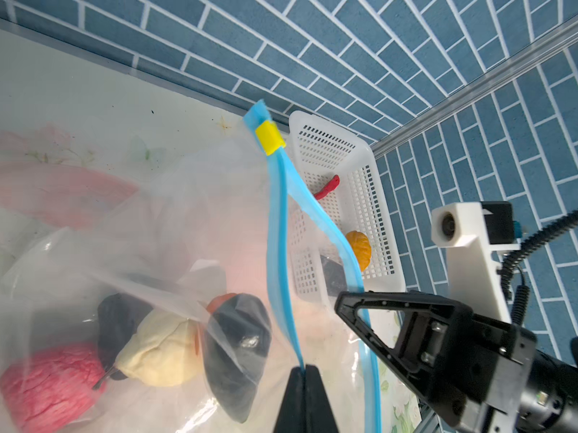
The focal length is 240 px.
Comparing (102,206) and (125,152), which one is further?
(125,152)

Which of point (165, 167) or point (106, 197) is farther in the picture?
point (165, 167)

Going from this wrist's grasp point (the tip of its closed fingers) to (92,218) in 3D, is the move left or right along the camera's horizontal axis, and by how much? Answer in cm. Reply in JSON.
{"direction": "left", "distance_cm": 24.0}

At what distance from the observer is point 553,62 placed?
1.634 ft

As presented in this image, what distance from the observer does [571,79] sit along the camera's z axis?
0.477 m

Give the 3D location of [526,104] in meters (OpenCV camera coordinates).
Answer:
(0.525, -0.230, 0.526)

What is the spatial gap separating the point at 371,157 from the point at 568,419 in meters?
0.507

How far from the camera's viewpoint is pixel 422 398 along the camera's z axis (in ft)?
0.449

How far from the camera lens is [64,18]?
1.136 ft

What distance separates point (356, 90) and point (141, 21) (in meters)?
0.391

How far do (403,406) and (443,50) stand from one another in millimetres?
743

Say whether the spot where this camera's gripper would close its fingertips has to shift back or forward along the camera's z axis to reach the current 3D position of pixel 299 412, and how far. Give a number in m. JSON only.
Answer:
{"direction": "back", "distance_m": 0.029}

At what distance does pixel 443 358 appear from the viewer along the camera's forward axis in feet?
0.463

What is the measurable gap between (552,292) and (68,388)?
0.793 m

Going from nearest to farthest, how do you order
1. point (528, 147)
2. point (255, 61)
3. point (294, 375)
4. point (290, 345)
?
point (294, 375) → point (290, 345) → point (255, 61) → point (528, 147)

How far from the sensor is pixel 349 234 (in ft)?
1.698

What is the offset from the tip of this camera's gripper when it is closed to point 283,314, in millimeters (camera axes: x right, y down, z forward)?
(-7, -13, 27)

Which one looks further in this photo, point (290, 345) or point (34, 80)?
point (34, 80)

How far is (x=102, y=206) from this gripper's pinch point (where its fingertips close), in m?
0.335

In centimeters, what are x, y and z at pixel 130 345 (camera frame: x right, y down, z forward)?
(-15.1, 11.6, 23.5)

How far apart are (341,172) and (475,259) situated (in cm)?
46.5

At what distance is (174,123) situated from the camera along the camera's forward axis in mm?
413

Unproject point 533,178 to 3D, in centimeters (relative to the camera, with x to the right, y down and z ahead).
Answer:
(53.5, -7.7, 50.7)

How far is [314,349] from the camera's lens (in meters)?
0.432

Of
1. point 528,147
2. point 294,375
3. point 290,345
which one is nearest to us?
point 294,375

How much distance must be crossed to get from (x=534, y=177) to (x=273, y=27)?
59.9cm

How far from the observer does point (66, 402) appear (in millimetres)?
209
